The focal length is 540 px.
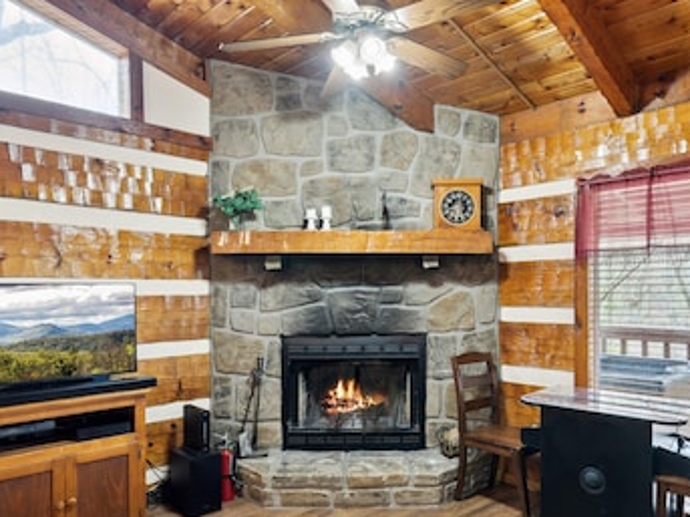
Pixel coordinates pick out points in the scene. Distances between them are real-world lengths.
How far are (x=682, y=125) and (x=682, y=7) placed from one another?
64cm

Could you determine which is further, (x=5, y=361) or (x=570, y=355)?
(x=570, y=355)

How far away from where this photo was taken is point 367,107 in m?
4.01

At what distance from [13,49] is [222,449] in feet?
8.83

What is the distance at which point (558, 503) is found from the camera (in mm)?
2812

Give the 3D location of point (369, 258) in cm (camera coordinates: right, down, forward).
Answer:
(19, 2, 397)

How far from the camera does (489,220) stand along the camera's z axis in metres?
3.95

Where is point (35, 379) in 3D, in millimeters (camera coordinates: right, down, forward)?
(-1606, 646, 2876)

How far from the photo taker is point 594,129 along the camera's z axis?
3450 mm

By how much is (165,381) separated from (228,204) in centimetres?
127

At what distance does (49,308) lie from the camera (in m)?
2.94

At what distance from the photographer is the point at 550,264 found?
3.63 m

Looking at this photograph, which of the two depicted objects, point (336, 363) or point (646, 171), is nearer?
point (646, 171)

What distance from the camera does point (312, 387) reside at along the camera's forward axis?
3.94 m

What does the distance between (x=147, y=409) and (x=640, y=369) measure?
3.18 meters

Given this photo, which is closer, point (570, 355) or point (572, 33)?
point (572, 33)

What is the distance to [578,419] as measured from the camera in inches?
109

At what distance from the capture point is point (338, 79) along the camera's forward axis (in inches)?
128

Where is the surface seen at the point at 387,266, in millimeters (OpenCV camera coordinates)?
(326, 75, 3953)

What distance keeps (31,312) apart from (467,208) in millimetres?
2729

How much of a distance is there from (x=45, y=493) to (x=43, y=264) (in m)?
1.26
